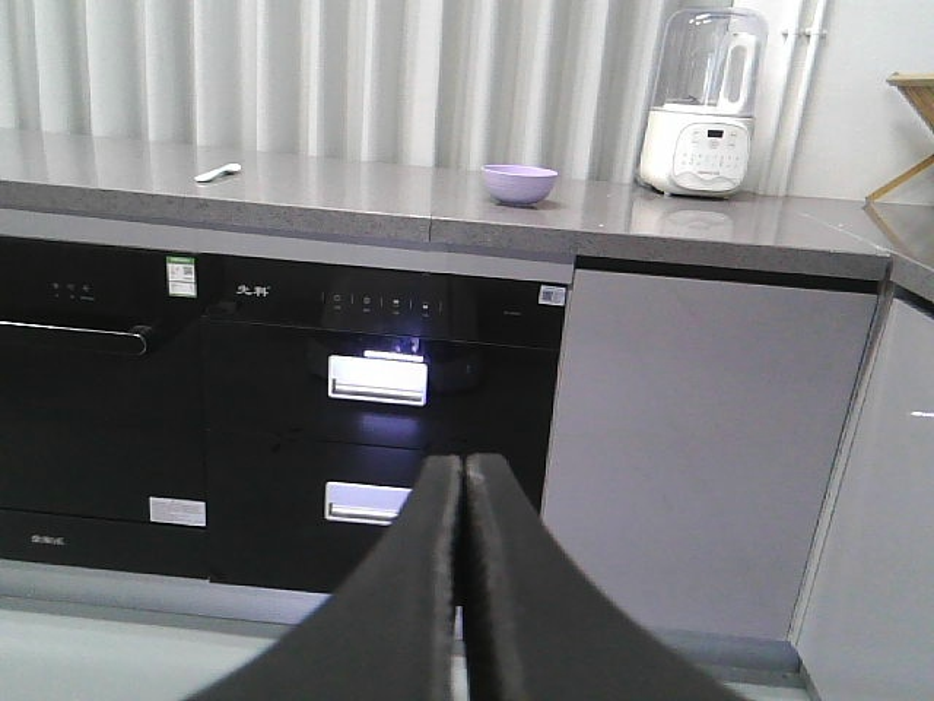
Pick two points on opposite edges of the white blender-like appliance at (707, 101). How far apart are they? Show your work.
True size ~ 21.1 cm
Endpoints: (653, 94), (753, 107)
Apparent size = sqrt((753 - 653)**2 + (107 - 94)**2) = 101 px
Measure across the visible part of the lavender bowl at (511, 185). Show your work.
True size ~ 11.6 cm
Endpoints: (486, 185), (552, 185)
Apparent size = 552 - 486 = 66 px
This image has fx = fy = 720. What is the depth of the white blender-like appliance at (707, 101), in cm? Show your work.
Depth = focal length * true size / apparent size = 720 * 21.1 / 101 = 150.4 cm
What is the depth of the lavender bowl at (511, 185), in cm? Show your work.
Depth = focal length * true size / apparent size = 720 * 11.6 / 66 = 126.5 cm
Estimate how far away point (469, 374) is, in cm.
118.1
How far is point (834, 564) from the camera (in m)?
1.171
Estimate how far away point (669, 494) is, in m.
1.232
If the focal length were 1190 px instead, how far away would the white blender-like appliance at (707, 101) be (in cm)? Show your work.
Depth = focal length * true size / apparent size = 1190 * 21.1 / 101 = 248.6 cm
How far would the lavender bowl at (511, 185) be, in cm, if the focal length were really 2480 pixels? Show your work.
Depth = focal length * true size / apparent size = 2480 * 11.6 / 66 = 435.9 cm
